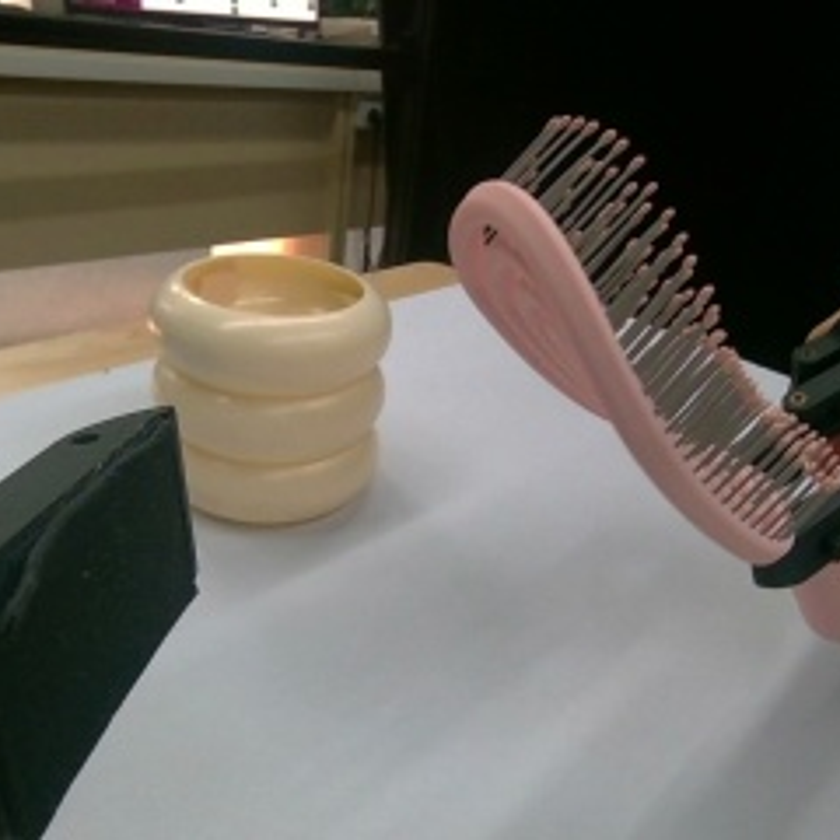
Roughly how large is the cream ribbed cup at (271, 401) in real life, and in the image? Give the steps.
Physical size ≈ 12.9 cm
Endpoints: (271, 257), (271, 523)
Apparent size = 523 - 257 = 266 px
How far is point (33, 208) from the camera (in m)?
1.436
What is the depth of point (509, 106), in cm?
141.8
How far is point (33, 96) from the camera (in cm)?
135.3
